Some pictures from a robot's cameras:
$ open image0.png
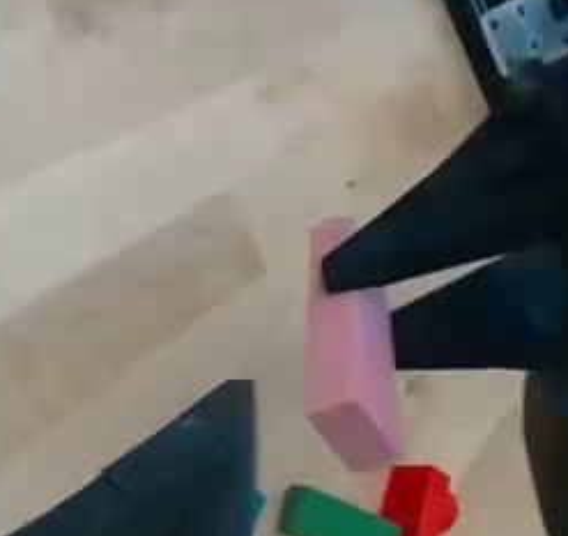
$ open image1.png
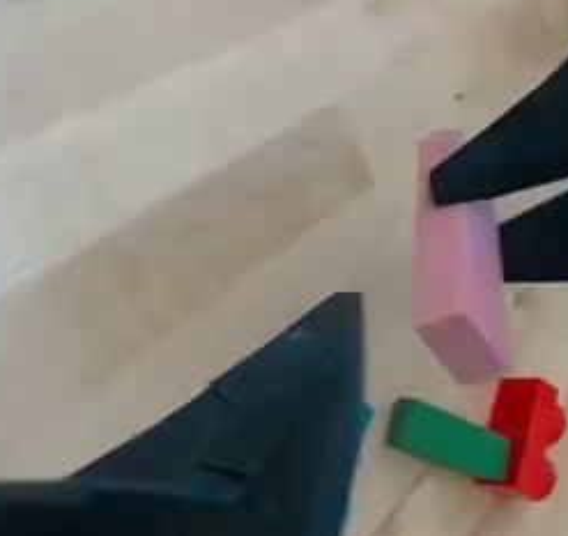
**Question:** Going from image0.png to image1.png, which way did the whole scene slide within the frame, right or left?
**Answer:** right

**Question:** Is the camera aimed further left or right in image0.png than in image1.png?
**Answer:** right

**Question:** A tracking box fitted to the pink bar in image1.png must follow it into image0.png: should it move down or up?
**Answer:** down

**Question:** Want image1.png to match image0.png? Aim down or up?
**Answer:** up

